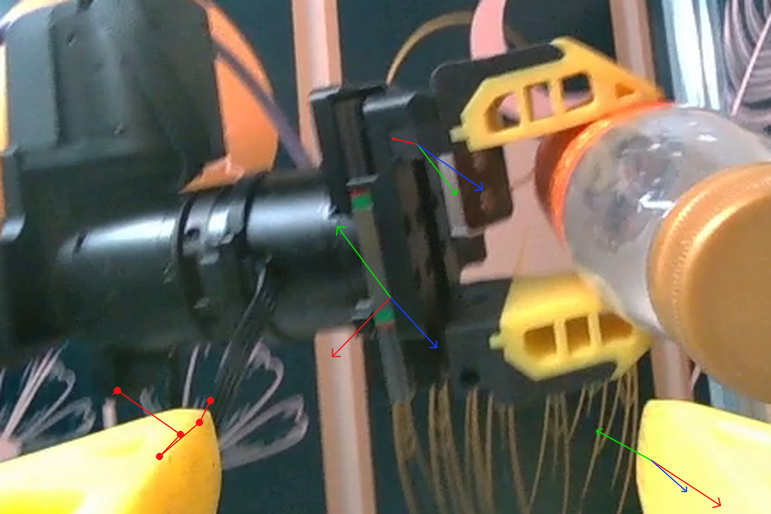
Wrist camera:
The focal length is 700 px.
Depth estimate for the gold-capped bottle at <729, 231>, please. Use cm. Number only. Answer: 12.0
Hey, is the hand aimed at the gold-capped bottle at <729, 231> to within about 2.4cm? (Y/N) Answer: N.
